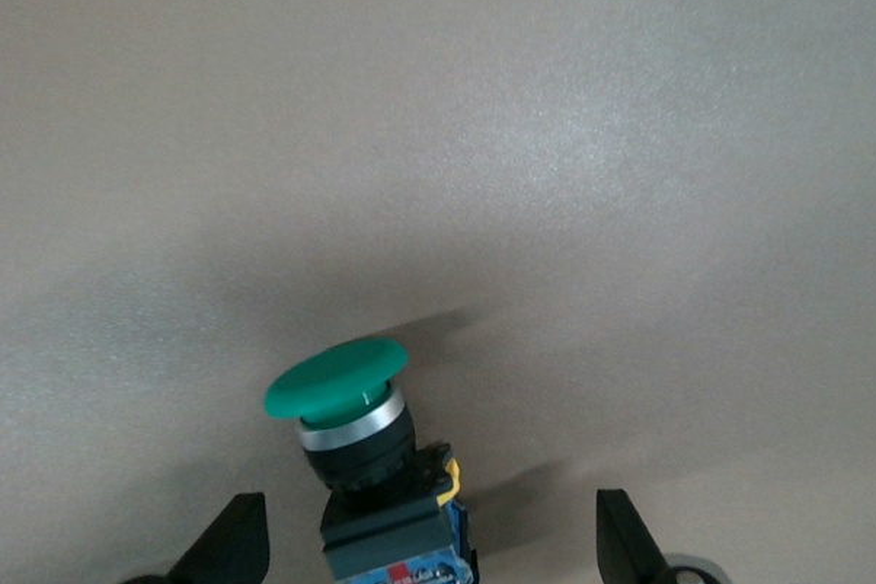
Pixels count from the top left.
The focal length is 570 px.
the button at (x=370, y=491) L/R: left
